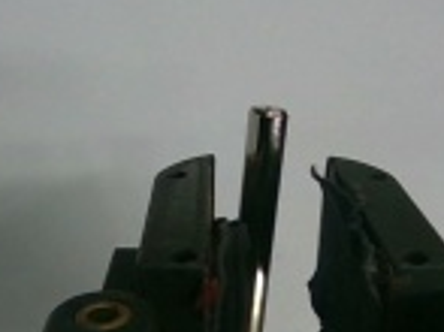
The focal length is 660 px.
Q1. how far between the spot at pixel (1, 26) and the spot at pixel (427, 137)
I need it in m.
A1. 0.151m

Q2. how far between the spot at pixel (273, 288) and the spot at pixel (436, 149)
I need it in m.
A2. 0.105m

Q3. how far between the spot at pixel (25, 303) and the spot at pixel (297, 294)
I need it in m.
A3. 0.069m

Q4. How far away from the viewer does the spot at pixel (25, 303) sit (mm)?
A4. 121mm

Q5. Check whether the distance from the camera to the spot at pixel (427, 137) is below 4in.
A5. no

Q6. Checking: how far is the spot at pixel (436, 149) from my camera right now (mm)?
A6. 234mm

